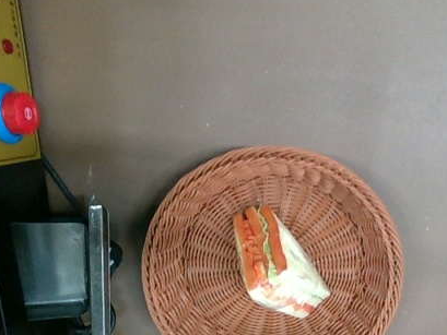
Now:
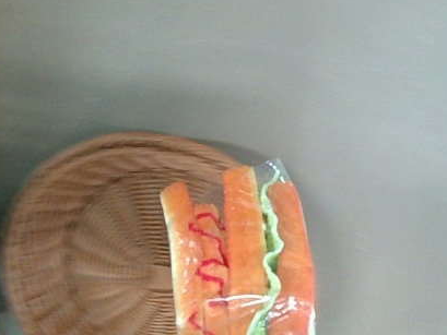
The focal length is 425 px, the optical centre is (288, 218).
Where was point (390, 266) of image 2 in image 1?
out of view
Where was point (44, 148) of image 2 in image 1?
[164, 168]
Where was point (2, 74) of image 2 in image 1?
[131, 109]
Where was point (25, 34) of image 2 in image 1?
[153, 76]
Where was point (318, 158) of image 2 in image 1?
[390, 159]
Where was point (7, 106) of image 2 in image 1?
[134, 135]
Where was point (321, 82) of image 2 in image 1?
[391, 99]
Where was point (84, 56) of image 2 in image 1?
[201, 90]
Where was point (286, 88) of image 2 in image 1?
[364, 106]
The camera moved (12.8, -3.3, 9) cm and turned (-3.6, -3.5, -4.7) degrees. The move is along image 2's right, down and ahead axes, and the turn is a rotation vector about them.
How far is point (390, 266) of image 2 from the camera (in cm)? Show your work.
In image 1: out of view, so can't triangulate
Depth ≈ 42.2 cm
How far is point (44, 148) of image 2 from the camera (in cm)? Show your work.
In image 1: (164, 168)
Lens distortion: small
Corrected for the turn = (164, 168) rotated by (3.6, 3.5, 4.7) degrees = (196, 133)
Parallax in x = 196 − 44 = 152 px
Pixels from centre = 196 − 288 = -92 px
Depth = (focal length × move right − pixels from centre × move ahead) ÷ parallax = (425 × 12.8 − (-92) × 9) ÷ 152 = (5440 − (-828)) ÷ 152 = 6268 ÷ 152 = 41.2 cm
